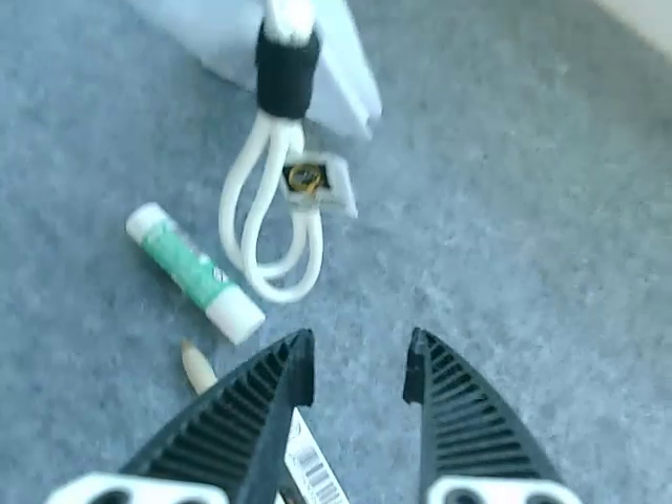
Can you measure pixel 193,133 to pixel 435,392 (metres)? Just the number. 0.226
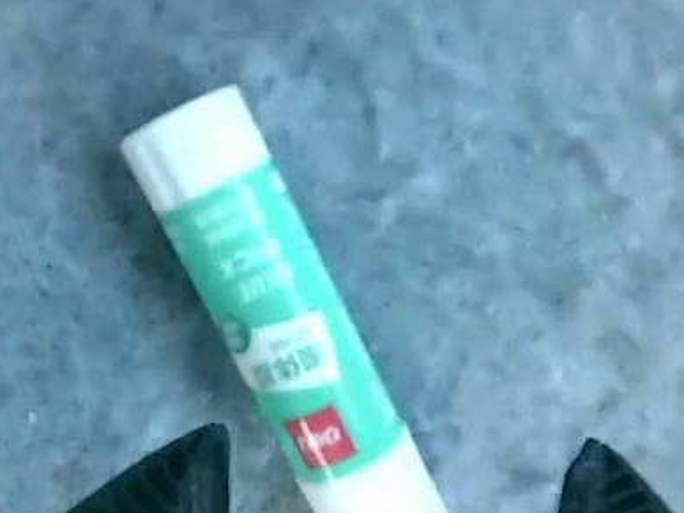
Can you measure pixel 114,199 to pixel 568,374 (metres)? Just the number. 0.083
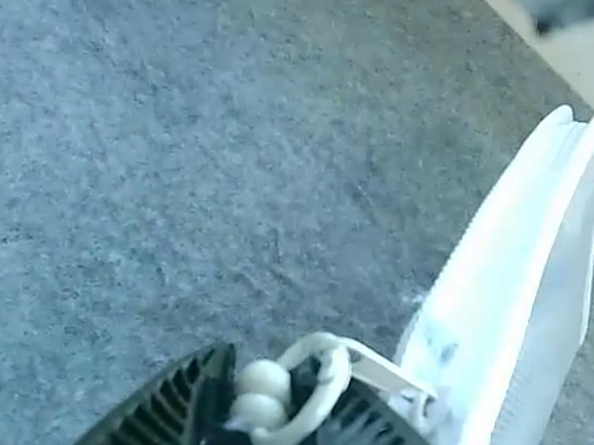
Can you measure pixel 315,188 to pixel 164,36 (metres)? Just the number. 0.119
